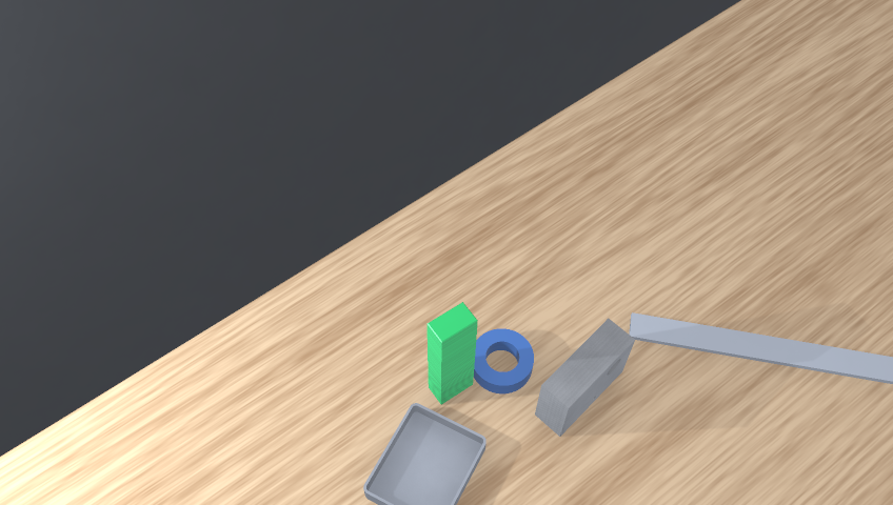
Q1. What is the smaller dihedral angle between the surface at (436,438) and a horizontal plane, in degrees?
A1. 0°

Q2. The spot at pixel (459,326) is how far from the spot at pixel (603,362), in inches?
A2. 5.7 in

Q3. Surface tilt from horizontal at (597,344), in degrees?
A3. 0°

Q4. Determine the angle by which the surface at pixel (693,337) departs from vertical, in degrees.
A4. 90°

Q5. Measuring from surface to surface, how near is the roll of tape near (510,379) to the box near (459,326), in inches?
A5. 0.2 in

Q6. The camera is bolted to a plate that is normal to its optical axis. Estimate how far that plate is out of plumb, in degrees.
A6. 58°

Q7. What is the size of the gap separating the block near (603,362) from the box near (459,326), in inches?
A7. 2.5 in

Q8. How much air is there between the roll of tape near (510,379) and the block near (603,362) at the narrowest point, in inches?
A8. 1.0 in

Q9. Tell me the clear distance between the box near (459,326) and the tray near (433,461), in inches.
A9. 0.6 in

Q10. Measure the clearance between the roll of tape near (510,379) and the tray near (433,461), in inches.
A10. 1.9 in

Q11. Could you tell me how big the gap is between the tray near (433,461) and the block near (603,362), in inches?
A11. 2.2 in

